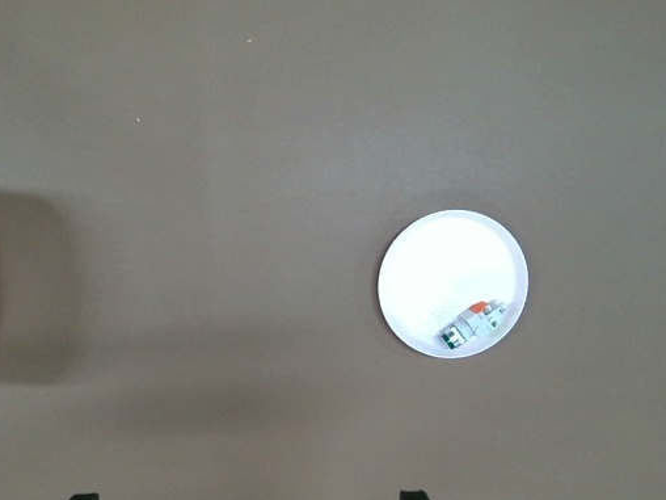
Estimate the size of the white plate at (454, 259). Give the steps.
Real span ~ 18.5 cm
Edges: (379, 284), (527, 284)
Apparent span = 527 - 379 = 148 px
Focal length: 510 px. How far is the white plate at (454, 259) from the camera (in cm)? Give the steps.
Distance = focal length * real span / apparent span = 510 * 18.5 / 148 = 63.8 cm
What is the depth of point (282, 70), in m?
0.619
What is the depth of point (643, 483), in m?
0.674
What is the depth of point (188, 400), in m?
0.687
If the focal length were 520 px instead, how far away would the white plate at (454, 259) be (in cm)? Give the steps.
Distance = focal length * real span / apparent span = 520 * 18.5 / 148 = 65.0 cm
